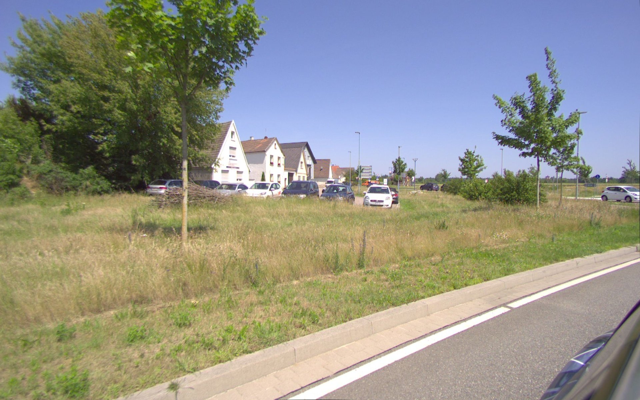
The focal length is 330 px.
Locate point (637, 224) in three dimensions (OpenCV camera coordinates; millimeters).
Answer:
(13237, 1117, 13632)

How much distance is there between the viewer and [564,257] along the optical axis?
276 inches

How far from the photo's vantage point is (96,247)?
5.44 meters

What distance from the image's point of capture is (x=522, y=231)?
978 cm

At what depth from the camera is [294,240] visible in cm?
733

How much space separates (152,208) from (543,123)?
52.1 feet

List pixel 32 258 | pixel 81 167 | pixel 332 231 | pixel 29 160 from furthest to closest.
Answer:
1. pixel 81 167
2. pixel 29 160
3. pixel 332 231
4. pixel 32 258

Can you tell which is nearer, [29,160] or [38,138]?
[29,160]

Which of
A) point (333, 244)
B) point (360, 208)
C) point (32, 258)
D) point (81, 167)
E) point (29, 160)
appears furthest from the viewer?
point (81, 167)

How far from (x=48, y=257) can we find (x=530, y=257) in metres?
8.41

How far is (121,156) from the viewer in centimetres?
2437

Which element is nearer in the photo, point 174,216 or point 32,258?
point 32,258

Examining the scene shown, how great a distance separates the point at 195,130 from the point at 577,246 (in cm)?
2465

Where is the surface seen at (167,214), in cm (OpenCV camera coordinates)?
(-504, 61, 1123)

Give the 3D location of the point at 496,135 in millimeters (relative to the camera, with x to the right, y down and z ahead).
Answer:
(8790, -2841, 16133)

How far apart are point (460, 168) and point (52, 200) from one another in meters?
40.3

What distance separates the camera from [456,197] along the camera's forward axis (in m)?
30.4

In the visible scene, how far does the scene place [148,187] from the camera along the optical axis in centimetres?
2299

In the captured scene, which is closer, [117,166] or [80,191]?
[80,191]

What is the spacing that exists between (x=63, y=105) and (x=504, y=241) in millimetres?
25670

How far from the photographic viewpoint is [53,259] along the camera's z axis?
14.5ft

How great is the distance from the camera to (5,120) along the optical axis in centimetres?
2125

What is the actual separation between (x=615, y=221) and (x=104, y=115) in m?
27.7
